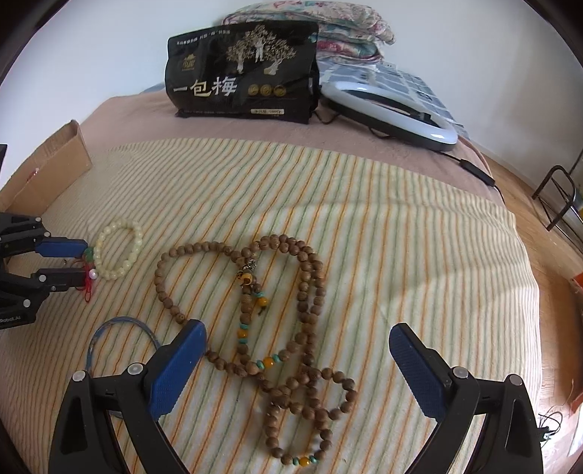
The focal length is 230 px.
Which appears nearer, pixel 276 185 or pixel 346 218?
pixel 346 218

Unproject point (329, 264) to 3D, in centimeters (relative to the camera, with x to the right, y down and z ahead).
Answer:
(2.6, 1.8, 15.2)

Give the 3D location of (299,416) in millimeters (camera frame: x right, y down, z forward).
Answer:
(4, 94, 94)

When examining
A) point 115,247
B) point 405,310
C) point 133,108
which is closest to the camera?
point 405,310

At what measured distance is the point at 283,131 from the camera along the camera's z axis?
272 millimetres

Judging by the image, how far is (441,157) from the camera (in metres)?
0.27

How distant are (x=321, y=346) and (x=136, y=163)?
28.2cm

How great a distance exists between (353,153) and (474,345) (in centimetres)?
22.6

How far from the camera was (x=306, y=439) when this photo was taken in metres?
0.09

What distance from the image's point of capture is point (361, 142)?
0.874 feet

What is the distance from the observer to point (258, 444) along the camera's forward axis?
83 mm

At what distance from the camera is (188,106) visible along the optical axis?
297 mm

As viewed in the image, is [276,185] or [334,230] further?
[276,185]

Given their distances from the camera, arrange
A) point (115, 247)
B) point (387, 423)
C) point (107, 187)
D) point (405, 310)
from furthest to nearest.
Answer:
point (107, 187) > point (115, 247) > point (405, 310) > point (387, 423)

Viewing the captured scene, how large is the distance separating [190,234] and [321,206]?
105 mm

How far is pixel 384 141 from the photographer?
27.5 centimetres

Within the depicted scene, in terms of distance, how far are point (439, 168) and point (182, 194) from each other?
30.6cm

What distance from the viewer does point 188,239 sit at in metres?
0.16

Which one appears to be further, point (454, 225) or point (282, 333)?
point (454, 225)

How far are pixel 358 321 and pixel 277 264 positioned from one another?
0.06 metres

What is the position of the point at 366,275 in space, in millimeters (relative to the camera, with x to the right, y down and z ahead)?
(50, 25, 147)

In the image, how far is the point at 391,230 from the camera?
0.17 m

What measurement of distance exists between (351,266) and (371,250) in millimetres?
22
